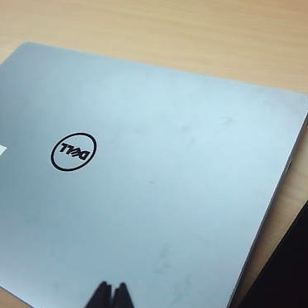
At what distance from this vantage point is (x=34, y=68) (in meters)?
0.399

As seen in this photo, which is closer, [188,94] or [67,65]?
[188,94]

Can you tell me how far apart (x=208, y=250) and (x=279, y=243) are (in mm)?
46

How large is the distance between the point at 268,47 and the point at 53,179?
0.239 m

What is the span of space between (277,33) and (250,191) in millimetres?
201

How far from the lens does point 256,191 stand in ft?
0.838

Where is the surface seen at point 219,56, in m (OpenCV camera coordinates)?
(0.066, -0.097, 0.378)

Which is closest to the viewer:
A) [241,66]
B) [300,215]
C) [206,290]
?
[206,290]

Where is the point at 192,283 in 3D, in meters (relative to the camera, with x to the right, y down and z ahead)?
(0.023, 0.078, 0.228)

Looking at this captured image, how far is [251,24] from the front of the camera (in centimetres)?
39.8

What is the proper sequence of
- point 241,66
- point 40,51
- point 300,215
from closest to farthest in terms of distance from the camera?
point 300,215, point 241,66, point 40,51

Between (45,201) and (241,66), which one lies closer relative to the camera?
(45,201)

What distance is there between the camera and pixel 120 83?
1.160 feet

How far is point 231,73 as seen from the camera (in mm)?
360

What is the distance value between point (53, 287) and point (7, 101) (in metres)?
0.205

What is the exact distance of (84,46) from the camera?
44.2 centimetres

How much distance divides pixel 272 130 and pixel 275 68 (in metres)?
0.095

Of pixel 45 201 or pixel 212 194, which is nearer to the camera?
pixel 212 194

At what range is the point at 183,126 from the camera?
0.305 metres

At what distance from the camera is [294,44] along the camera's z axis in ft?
1.196

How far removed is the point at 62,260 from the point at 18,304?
0.155ft

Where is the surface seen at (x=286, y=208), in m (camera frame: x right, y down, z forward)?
(0.092, 0.038, 0.265)

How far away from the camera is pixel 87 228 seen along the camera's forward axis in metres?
0.267
